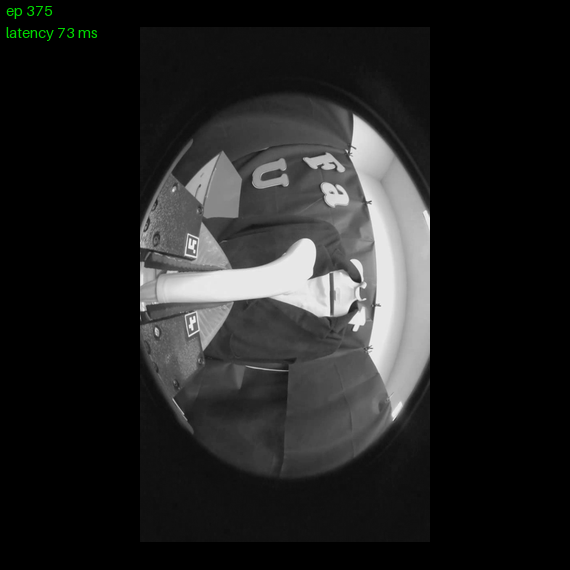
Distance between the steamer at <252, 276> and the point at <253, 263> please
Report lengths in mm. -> Approx. 190 millimetres
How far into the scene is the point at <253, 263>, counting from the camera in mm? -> Approx. 296 millimetres
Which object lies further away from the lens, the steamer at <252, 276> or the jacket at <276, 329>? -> The jacket
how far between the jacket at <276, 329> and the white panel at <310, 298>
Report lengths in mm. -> Approx. 128 millimetres
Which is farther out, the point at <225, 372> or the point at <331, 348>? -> The point at <225, 372>
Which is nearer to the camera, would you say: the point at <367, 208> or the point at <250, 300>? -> The point at <250, 300>
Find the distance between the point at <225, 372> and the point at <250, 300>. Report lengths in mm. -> Approx. 875 millimetres
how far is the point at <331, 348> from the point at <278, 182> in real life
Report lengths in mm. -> Approx. 947 millimetres
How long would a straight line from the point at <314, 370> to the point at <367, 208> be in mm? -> Approx. 1234 millimetres
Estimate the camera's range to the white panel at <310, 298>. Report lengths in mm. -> Approx. 323 millimetres
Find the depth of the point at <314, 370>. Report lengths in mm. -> Approx. 718 millimetres
